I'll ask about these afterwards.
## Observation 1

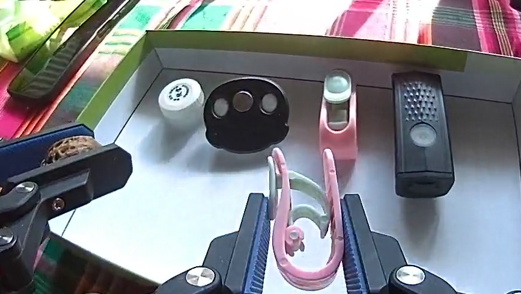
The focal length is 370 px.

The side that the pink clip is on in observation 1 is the right.
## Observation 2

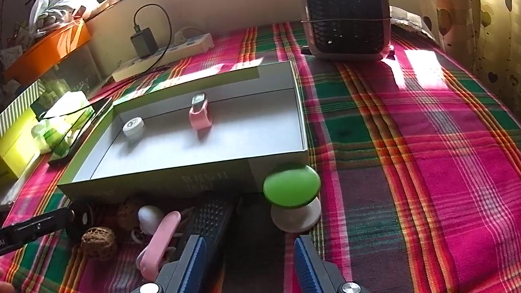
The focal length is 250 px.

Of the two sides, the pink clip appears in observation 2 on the left.
